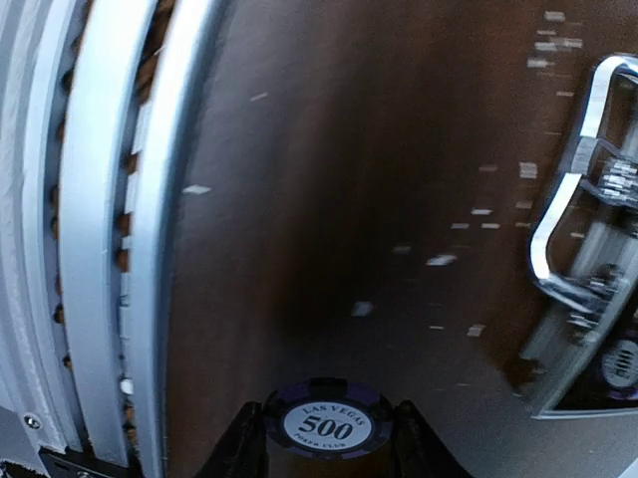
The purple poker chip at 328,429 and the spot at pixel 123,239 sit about 8.5 centimetres from each other.
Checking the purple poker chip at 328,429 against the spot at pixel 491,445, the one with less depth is the purple poker chip at 328,429.
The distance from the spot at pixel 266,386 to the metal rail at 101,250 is 8.0 centimetres.
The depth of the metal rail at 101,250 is 9.5 centimetres.
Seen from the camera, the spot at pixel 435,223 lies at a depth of 10.6 centimetres.
